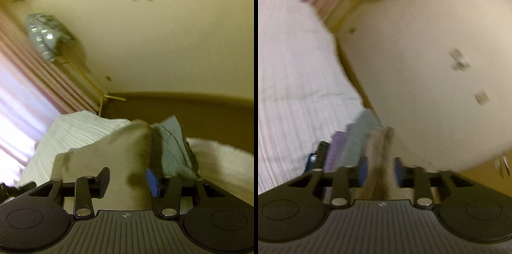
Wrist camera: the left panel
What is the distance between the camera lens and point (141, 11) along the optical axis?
2.545ft

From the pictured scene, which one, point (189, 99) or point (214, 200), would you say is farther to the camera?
point (189, 99)

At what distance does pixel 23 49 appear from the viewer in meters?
1.084

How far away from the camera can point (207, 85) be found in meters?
1.017

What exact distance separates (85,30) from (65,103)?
2.655 ft

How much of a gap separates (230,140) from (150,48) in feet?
3.025

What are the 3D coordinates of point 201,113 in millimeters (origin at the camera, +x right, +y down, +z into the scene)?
(642, -123, 1137)

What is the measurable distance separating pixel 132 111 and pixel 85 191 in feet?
5.180

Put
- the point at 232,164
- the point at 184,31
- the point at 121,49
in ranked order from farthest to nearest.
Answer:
1. the point at 121,49
2. the point at 184,31
3. the point at 232,164

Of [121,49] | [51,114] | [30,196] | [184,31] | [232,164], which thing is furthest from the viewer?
[51,114]

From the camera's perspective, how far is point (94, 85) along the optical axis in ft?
5.524

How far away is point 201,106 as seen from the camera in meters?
1.174

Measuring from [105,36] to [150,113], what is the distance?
2.822 feet

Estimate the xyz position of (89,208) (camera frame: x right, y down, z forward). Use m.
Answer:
(-0.018, 0.038, 0.060)

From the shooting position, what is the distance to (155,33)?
887mm

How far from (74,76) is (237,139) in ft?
5.455

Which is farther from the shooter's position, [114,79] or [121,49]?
[114,79]

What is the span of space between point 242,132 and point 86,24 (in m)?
1.545

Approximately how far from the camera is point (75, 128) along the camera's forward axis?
2.819ft

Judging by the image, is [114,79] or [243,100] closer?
[243,100]

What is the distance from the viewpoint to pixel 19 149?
1.274 metres

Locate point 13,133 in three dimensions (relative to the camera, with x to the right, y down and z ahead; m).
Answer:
(-1.211, 0.043, 1.219)

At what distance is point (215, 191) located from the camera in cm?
6.9
